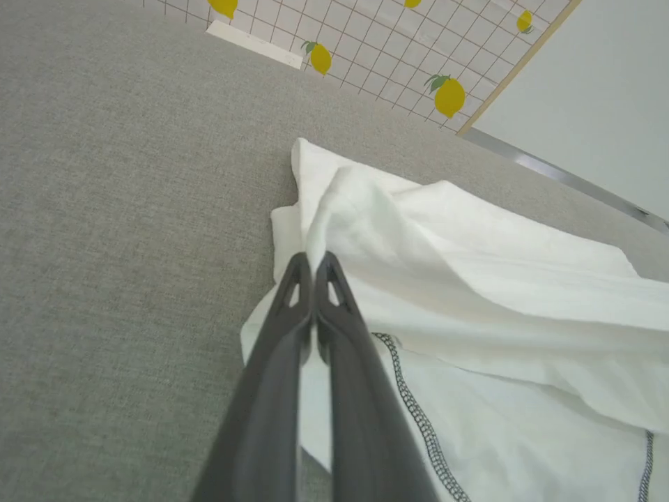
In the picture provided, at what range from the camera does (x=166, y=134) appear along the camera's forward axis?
22.1 centimetres

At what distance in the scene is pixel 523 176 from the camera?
43.1 cm

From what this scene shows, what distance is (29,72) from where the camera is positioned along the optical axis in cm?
20.4

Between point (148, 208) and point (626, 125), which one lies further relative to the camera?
point (626, 125)

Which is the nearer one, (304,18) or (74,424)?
(74,424)

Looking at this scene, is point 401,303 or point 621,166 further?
point 621,166

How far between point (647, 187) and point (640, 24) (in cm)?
68.2

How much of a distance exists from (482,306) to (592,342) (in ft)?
0.331

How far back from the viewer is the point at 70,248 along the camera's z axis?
0.518 ft

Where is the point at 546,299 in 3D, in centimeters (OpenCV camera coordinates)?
(12.6, 2.9, 21.7)

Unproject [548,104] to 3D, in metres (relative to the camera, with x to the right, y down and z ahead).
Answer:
(0.665, -0.457, 1.101)

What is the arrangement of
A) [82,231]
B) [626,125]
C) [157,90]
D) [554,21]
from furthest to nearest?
[626,125], [554,21], [157,90], [82,231]

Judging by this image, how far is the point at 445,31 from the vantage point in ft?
2.498

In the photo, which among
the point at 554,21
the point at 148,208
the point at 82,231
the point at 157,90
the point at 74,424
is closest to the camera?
the point at 74,424

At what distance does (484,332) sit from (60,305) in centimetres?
22.0

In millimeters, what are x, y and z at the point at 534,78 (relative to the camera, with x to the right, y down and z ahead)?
(588, -510, 1033)

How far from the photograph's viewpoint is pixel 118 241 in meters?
0.170

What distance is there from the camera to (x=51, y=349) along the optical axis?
0.445 ft

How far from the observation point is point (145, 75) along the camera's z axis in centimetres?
24.8

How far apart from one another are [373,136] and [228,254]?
201mm

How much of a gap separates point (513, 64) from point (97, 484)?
1008 millimetres

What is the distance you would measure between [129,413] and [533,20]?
3.174ft

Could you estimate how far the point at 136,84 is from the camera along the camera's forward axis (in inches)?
9.35
